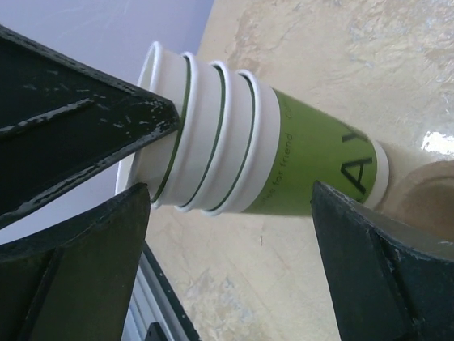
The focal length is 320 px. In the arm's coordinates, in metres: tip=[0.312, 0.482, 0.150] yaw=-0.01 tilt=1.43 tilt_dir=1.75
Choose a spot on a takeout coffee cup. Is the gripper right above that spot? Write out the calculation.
Takeout coffee cup: pixel (315, 163)
Spot straight below the gripper: (229, 189)
Error right in the picture ≈ 0.014 m
Error up in the picture ≈ 0.020 m
Picture right, in the arm's axes = (cos(yaw), sin(yaw)) = (cos(-0.01), sin(-0.01)) = (1.000, -0.010)
Picture up, in the arm's axes = (-sin(yaw), cos(yaw)) = (0.010, 1.000)
Move = error right × picture right + error up × picture up = 0.014 × (1.000, -0.010) + 0.020 × (0.010, 1.000) = (0.014, 0.020) m
Goal = tip + move = (0.312, 0.482) + (0.014, 0.020) = (0.326, 0.502) m
Distance to move = √(0.014² + 0.020²) = 0.024 m
Lined up (within 0.02 m)? 0.024 ≥ 0.02, so no
